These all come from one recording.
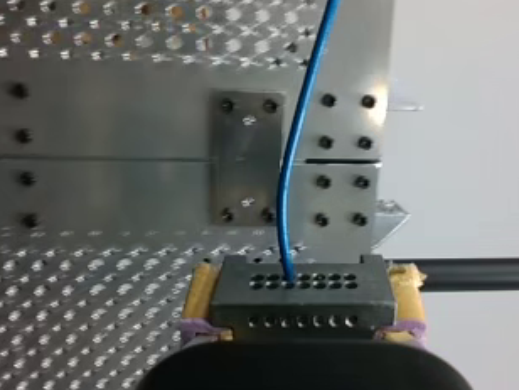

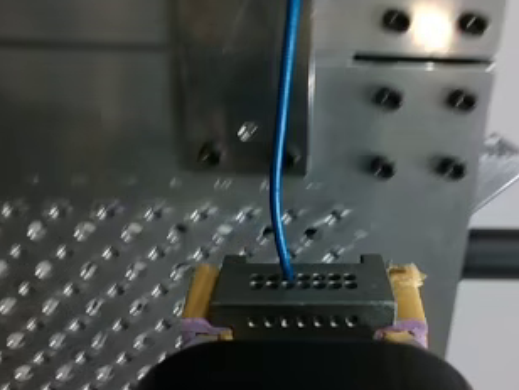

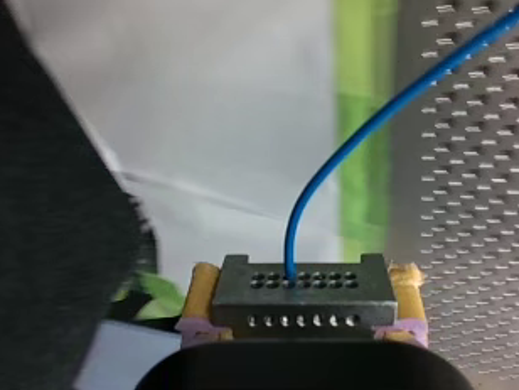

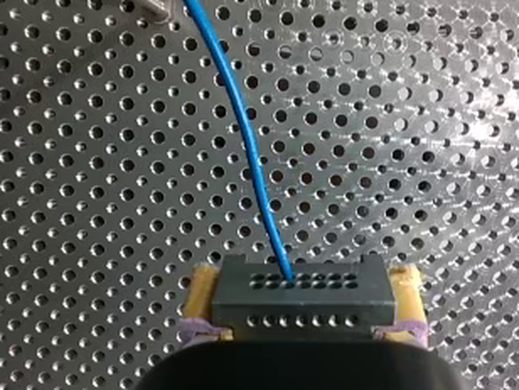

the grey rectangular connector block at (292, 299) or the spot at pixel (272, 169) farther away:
the spot at pixel (272, 169)
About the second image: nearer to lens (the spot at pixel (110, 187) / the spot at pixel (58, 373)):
the spot at pixel (110, 187)
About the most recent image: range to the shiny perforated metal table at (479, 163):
33.1 cm
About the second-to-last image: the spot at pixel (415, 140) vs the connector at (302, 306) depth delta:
24.9 cm
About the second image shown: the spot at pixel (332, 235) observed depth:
22.9 cm
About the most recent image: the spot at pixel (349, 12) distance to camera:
32.0 cm
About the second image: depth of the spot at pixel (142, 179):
22.1 cm
